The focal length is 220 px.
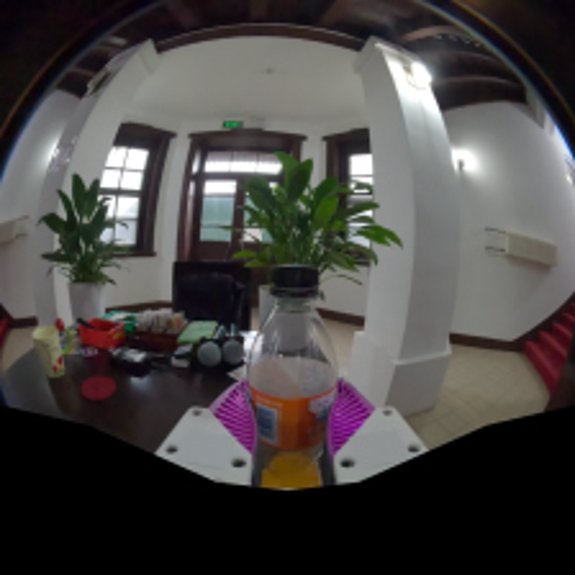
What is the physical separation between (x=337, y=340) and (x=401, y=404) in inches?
58.97

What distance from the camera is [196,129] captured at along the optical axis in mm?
2902

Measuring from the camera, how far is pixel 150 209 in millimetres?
2945

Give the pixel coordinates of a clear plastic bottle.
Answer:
(291, 386)

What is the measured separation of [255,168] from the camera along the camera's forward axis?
3563mm

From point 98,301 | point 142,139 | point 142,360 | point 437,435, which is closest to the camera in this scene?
point 142,360

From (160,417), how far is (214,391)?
12.5cm

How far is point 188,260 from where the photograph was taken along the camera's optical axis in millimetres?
3408

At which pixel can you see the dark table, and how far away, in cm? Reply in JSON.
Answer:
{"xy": [142, 406], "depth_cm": 27.2}

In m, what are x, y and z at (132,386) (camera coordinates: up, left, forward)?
(-0.194, 0.303, 0.319)

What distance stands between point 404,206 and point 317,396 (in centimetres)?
119.1

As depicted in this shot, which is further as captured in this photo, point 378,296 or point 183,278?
point 378,296

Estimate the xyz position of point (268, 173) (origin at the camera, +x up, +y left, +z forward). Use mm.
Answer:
(1999, 368, 3609)

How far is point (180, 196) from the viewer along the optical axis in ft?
10.069

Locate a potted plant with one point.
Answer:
[85,245]

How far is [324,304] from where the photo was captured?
359.3cm

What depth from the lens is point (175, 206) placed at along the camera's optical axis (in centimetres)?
309.7

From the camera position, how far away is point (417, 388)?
1089 millimetres

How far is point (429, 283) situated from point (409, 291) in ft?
0.494

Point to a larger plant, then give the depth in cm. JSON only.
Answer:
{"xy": [309, 232], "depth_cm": 60.2}

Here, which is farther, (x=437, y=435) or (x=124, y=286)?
(x=124, y=286)
